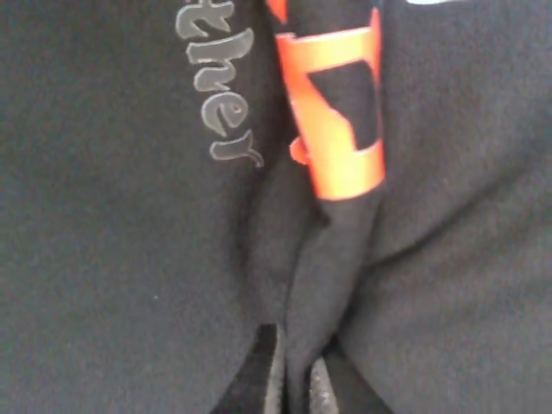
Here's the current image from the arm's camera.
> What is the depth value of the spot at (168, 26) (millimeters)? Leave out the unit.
104
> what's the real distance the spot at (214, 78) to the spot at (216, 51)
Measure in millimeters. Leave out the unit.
5
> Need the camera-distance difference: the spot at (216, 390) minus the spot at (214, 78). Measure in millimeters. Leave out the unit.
23
